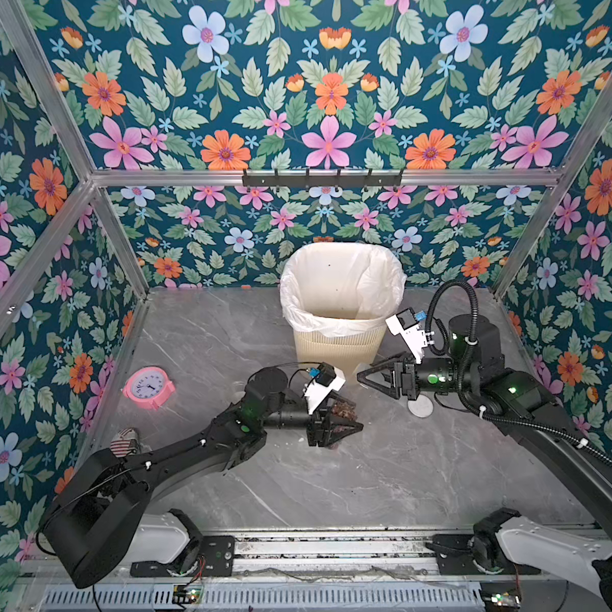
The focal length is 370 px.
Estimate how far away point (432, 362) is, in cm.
61.2
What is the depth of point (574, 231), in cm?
94.8
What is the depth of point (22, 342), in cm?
76.0
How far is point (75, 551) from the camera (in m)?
0.417
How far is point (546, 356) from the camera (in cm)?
104.7
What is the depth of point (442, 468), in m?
0.867
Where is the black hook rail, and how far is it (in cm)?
(275, 179), 93.5 cm
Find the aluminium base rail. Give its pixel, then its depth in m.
(272, 570), 0.736 m
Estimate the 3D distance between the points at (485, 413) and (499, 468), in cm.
44.1
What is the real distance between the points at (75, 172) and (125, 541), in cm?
86.0
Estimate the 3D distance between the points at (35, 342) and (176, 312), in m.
0.428
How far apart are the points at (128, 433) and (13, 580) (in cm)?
32.4
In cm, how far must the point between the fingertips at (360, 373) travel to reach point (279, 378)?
15.0
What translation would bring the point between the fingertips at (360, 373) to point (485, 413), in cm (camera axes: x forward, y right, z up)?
-14.4, 15.3, -3.7
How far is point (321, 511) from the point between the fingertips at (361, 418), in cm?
25.6
